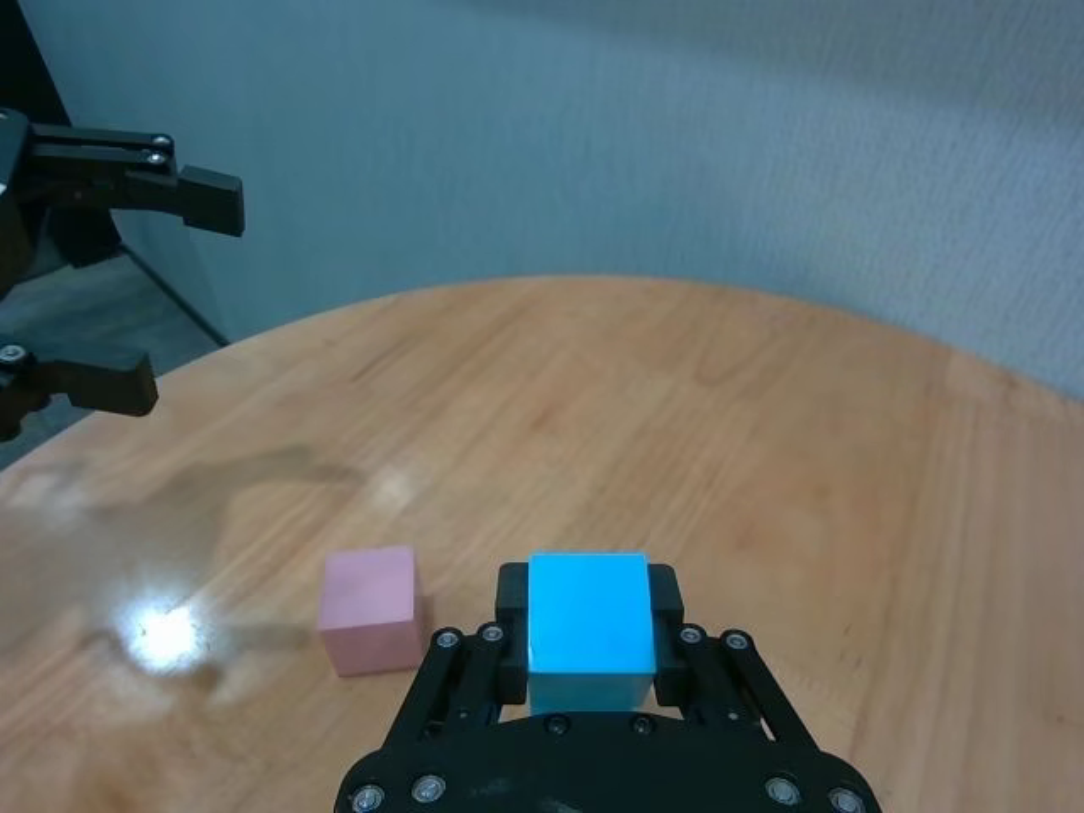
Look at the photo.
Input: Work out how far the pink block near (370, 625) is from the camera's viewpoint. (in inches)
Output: It's roughly 8.1 inches from the lens.
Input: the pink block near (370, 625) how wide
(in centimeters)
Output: 3.2 centimeters
